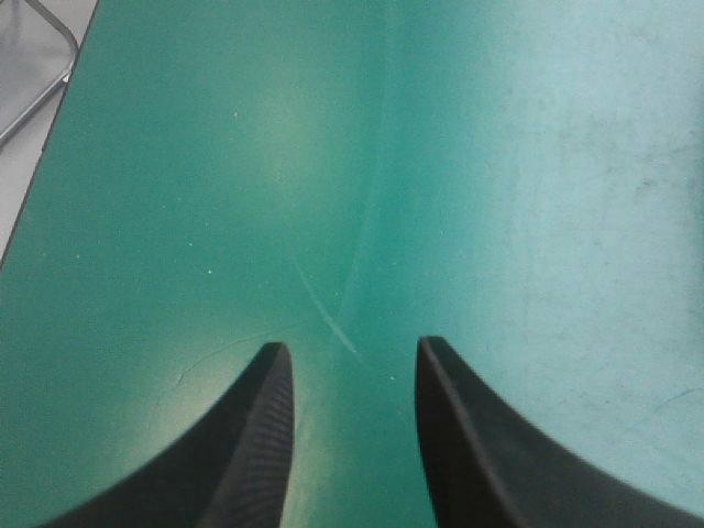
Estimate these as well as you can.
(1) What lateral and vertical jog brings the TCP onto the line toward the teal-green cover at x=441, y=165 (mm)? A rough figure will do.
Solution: 47mm to the right and 9mm up in the end effector's frame.
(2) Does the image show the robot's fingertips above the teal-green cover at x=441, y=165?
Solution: No.
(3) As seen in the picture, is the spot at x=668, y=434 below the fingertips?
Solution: Yes.
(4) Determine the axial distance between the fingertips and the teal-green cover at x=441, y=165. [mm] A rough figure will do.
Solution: Approx. 168mm.
